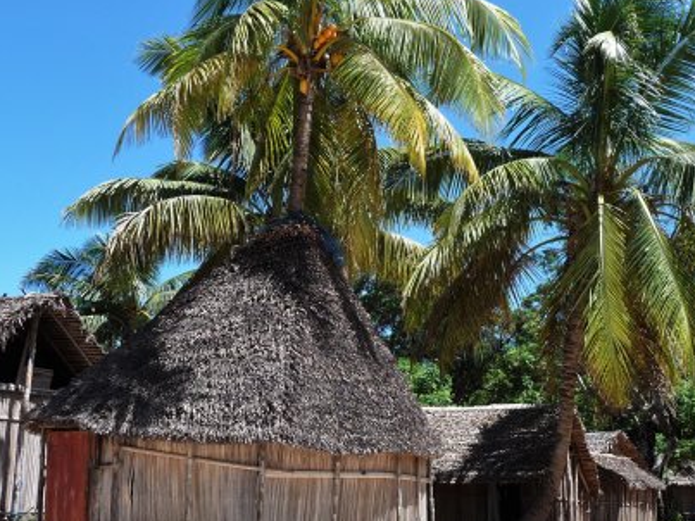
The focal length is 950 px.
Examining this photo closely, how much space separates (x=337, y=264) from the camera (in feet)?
51.8

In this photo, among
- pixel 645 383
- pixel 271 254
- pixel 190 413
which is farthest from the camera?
pixel 645 383

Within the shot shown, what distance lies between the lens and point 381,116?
13610mm

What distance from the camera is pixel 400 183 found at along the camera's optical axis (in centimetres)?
1827

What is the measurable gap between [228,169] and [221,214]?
342cm

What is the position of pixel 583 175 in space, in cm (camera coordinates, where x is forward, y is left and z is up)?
(1750, -434, 156)

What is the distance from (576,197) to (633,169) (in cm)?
112

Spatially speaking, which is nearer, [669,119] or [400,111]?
[400,111]

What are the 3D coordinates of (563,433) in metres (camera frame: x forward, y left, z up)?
(18.46, -4.20, -3.38)

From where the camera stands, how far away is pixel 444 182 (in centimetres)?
1813

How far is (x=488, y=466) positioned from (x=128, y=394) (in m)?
9.31

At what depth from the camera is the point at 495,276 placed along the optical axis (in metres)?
17.8

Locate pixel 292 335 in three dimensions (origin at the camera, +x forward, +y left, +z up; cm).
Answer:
(1351, 79, -107)

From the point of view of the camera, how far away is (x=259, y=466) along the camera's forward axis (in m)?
12.6

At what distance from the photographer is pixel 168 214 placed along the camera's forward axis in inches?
595

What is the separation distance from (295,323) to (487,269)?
5.22 meters

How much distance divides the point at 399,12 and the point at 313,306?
4.85 m

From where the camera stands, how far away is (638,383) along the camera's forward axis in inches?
786

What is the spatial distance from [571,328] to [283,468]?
719 centimetres

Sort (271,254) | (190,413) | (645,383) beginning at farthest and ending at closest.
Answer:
(645,383)
(271,254)
(190,413)

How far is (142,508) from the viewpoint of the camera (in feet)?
42.5

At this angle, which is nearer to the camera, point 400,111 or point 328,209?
point 400,111

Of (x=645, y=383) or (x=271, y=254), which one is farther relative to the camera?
(x=645, y=383)
